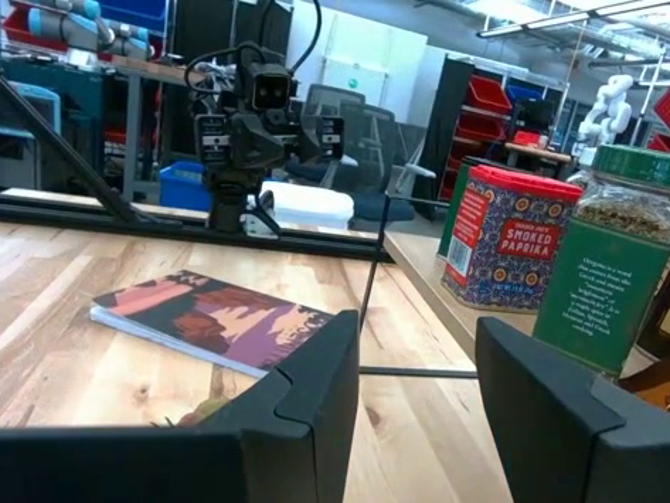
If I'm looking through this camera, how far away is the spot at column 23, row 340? The camera is 16.6 in from the spot at column 23, row 340.
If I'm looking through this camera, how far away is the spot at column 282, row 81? The camera is 22.1 in from the spot at column 282, row 81.
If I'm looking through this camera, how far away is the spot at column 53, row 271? The camera is 22.0 in from the spot at column 53, row 271.
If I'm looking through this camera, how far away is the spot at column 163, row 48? The camera is 149.2 in from the spot at column 163, row 48.
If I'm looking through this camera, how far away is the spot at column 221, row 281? The camera is 23.3 in from the spot at column 221, row 281.
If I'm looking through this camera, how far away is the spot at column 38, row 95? The camera is 85.4 in from the spot at column 38, row 95.
